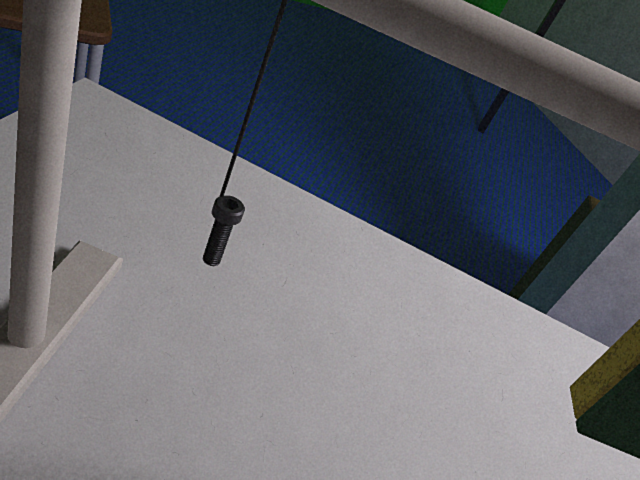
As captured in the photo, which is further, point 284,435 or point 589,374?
point 284,435

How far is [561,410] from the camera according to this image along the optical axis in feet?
1.440

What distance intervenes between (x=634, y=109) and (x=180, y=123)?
193.3cm

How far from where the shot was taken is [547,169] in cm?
280.5

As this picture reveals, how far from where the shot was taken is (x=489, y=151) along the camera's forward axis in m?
2.721

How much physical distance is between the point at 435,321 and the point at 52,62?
336mm

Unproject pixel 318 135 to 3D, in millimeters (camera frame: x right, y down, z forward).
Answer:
(-6, -397, 2267)

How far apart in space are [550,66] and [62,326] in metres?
0.278

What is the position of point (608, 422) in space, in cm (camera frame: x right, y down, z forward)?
(11.2, 7.1, 23.2)

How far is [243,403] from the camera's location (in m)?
0.348

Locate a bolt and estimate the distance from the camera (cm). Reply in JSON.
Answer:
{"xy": [222, 227], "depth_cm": 23.9}

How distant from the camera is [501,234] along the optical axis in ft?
7.245

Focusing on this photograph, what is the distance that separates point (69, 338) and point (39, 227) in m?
0.102

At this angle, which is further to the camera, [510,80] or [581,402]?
[581,402]

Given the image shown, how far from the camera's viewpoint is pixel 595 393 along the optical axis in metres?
0.237

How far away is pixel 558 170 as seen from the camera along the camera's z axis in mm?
2843

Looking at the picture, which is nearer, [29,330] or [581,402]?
[581,402]

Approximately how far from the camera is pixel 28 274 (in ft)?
0.908
